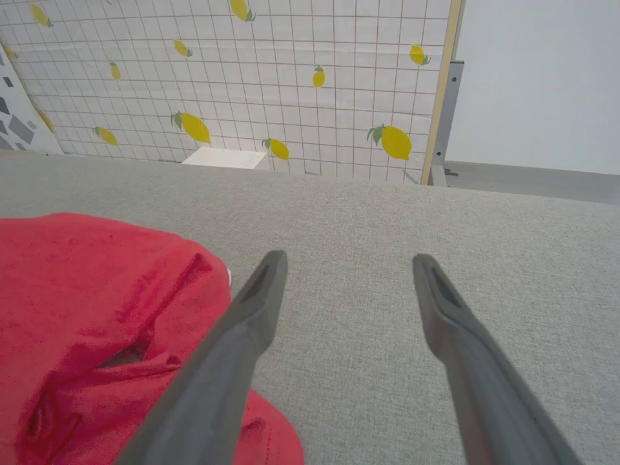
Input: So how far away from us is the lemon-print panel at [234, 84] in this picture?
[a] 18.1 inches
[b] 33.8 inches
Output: b
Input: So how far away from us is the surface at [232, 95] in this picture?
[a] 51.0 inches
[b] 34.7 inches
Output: b
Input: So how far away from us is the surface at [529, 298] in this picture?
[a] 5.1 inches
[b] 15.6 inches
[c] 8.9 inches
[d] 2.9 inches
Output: c
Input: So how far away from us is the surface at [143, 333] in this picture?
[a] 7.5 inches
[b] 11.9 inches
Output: a
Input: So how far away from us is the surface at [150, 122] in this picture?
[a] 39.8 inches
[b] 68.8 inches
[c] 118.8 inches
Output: a
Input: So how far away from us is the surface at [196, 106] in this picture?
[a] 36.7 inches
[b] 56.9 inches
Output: a
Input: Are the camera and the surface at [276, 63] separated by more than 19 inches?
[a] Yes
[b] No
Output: a
